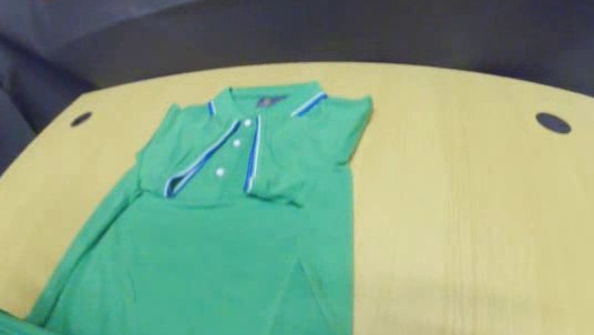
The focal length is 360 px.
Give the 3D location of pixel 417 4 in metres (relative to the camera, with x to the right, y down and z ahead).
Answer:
(0.182, -0.308, 0.491)

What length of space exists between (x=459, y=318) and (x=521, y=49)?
519 mm

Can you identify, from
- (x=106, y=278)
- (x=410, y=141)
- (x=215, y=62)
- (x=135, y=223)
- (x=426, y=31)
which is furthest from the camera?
(x=215, y=62)

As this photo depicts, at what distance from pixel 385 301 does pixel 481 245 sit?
0.10m

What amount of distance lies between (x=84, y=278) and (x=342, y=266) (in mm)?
258

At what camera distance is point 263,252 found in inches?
11.55

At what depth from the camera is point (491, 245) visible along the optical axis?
263 mm

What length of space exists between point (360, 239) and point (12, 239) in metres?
0.48

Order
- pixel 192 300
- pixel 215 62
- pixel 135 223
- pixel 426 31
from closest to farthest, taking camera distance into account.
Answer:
pixel 192 300 → pixel 135 223 → pixel 426 31 → pixel 215 62

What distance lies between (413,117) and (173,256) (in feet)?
1.12

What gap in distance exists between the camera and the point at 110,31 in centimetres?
63.7

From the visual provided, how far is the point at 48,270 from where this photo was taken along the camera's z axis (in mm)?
324

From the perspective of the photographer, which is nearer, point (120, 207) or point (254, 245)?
point (254, 245)

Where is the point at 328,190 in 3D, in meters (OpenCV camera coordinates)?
(0.030, 0.024, 0.342)

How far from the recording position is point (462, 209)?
0.990 feet

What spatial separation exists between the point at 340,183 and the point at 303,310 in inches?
5.95

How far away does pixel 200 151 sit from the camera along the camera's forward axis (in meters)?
0.44

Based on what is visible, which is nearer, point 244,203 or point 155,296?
point 155,296

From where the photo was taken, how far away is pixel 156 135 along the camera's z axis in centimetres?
50.7

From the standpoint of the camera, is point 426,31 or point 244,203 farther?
point 426,31

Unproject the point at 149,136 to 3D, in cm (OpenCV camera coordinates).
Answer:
(-22.4, -6.4, 51.8)

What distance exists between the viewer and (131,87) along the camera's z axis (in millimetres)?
736

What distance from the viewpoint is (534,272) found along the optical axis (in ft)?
0.77
